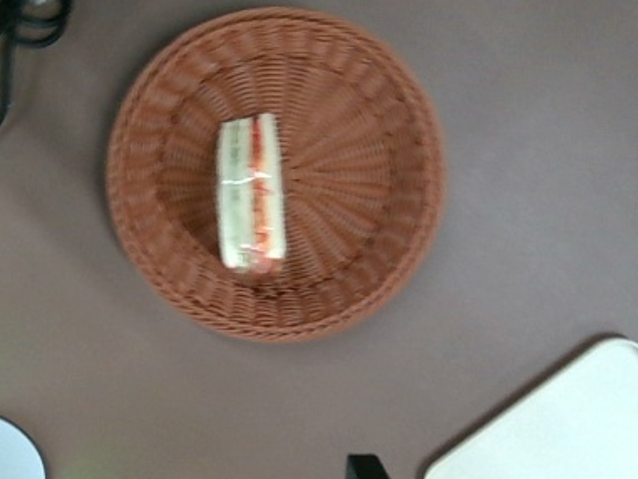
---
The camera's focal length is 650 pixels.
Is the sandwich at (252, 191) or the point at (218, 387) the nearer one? the sandwich at (252, 191)
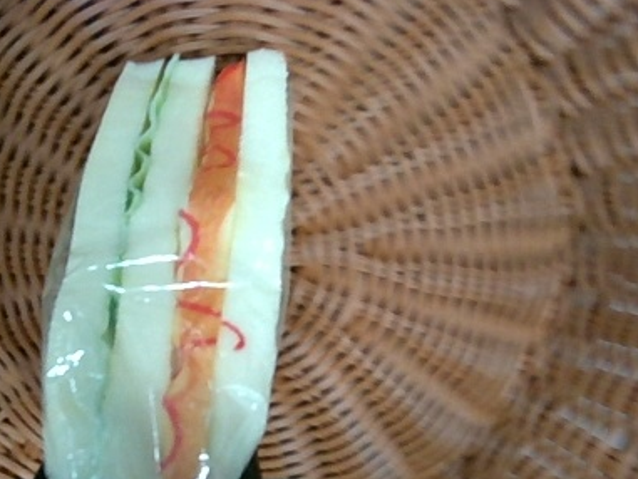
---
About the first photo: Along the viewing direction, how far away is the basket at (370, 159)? About 60.8 cm from the camera.
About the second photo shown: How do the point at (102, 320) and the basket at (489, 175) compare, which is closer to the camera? Closer: the point at (102, 320)
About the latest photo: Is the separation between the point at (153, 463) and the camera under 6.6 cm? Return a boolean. false
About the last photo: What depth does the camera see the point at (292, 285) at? Around 21.1 cm.
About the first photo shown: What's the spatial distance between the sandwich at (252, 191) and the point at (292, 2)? Approximately 18.6 cm.
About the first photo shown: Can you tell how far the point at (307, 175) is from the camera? It's roughly 60.7 cm from the lens.
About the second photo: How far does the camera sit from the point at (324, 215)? Its depth is about 20.8 cm.
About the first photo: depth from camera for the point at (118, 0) Its depth is about 57.9 cm.
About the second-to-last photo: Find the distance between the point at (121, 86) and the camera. The point at (121, 86) sits about 59.5 cm away.
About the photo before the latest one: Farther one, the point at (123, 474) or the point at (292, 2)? The point at (123, 474) is more distant.
